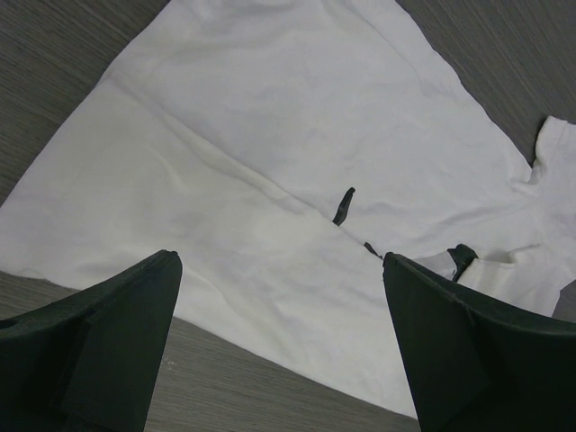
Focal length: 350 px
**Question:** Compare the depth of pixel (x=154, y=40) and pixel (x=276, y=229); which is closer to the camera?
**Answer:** Pixel (x=154, y=40).

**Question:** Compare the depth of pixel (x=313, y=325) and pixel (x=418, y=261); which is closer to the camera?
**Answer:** Pixel (x=313, y=325).

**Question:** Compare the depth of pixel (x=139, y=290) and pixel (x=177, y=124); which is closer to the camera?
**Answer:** Pixel (x=139, y=290).

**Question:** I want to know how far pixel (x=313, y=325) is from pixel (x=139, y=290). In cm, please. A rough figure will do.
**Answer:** 23 centimetres.

